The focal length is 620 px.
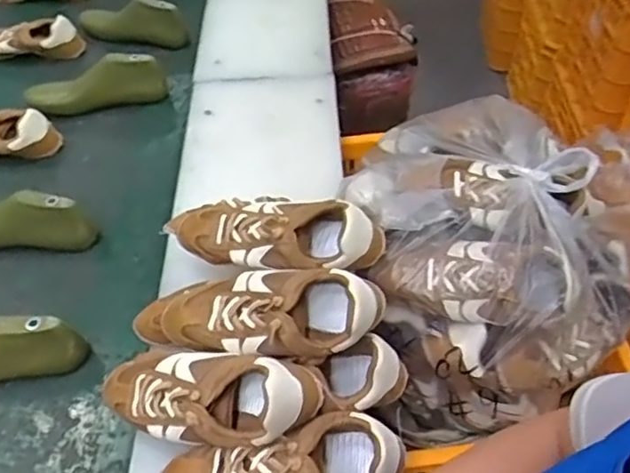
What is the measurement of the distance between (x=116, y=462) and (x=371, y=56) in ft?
3.458

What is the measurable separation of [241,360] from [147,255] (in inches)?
13.34

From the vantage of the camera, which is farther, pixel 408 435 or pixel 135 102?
pixel 135 102

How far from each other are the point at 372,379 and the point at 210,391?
0.527ft

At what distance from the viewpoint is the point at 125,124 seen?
3.645 ft

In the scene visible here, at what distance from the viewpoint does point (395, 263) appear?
723mm

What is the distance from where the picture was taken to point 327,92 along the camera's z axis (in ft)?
3.435

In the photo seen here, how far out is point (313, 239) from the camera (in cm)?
70.9

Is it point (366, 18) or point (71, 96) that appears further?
point (366, 18)

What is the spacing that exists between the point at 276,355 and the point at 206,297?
10.8 centimetres

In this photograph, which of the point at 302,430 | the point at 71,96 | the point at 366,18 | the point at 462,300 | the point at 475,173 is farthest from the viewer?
the point at 366,18

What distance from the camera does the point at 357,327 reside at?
1.970 feet

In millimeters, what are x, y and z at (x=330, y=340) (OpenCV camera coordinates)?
(15, 105, 620)

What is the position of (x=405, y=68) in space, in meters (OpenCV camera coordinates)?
(0.220, -0.405, 1.492)

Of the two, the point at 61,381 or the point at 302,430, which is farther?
the point at 61,381

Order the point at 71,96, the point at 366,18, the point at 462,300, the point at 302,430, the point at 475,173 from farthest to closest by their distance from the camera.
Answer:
the point at 366,18 → the point at 71,96 → the point at 475,173 → the point at 462,300 → the point at 302,430

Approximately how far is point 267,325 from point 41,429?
12.51 inches

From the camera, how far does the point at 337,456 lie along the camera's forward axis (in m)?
0.622

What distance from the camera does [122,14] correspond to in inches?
49.67

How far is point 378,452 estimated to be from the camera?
0.557m

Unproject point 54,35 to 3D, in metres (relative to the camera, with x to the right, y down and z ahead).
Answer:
(-0.501, -0.387, 1.198)

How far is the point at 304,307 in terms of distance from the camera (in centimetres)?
63.8

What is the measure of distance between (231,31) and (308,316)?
81.6cm
